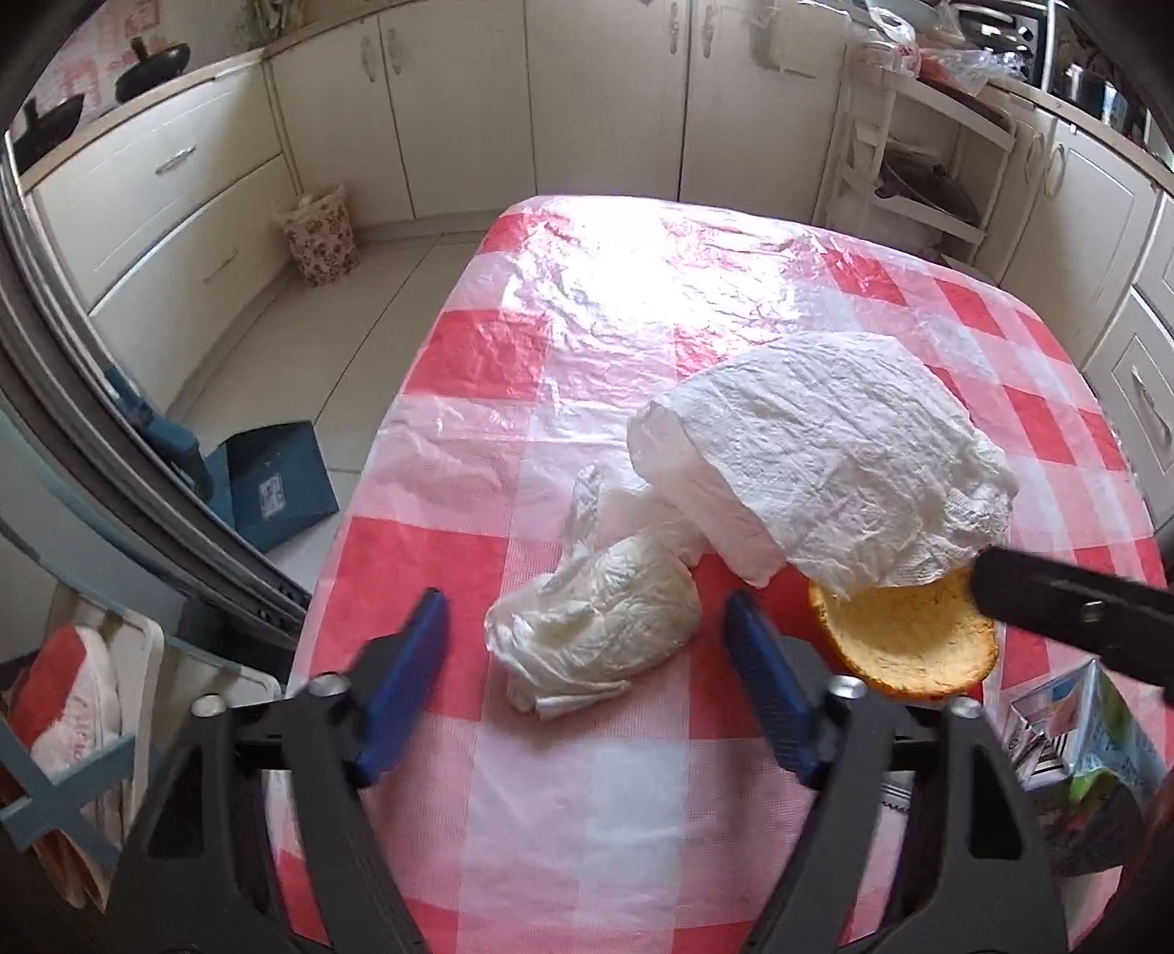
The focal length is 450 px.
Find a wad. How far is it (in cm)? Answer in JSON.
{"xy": [599, 630], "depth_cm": 10.7}
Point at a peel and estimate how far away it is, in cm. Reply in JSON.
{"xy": [906, 649], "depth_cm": 9.6}
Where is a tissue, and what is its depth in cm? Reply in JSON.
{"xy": [829, 470], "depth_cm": 10.9}
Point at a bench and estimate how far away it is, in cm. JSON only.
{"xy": [602, 807], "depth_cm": 9.1}
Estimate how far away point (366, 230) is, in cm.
109.6
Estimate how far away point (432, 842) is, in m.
0.083
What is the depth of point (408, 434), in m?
0.157
